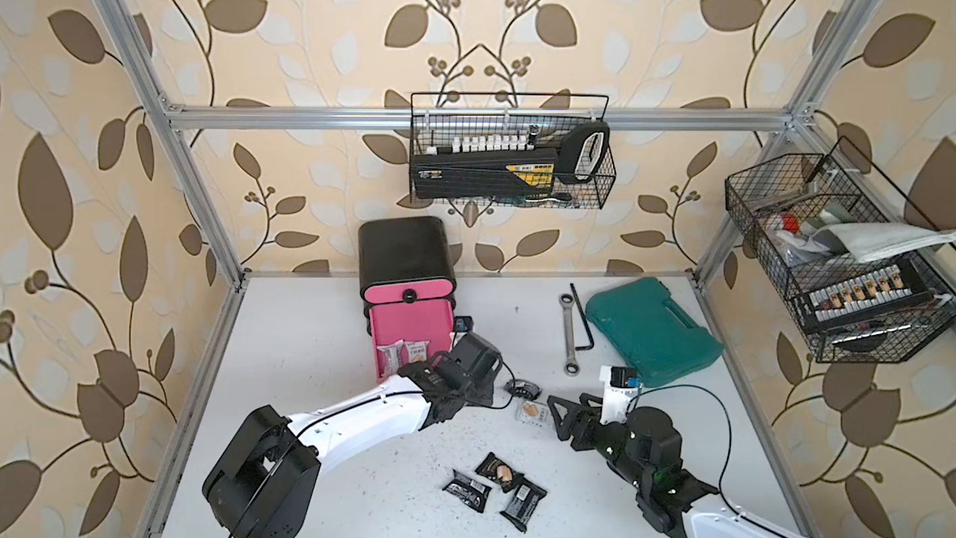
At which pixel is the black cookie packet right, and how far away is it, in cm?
(520, 507), 85.6 cm
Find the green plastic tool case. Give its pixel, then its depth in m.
(658, 339), 1.085 m
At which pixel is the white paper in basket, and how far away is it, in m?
(865, 242), 0.648 m
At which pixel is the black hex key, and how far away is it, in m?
(572, 285), 1.200 m
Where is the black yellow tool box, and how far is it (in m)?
(536, 162), 0.823 m
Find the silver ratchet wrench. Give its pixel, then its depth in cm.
(571, 369), 104.7 cm
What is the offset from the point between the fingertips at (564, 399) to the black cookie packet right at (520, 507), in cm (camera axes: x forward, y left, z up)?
-0.1, 7.8, -18.9
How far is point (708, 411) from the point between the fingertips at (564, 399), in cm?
22.3
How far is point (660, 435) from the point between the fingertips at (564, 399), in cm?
22.6
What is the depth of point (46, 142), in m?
0.684
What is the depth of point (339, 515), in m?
0.879
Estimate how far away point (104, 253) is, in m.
0.802
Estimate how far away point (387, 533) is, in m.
0.847
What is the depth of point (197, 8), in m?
0.811
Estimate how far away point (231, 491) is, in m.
0.485
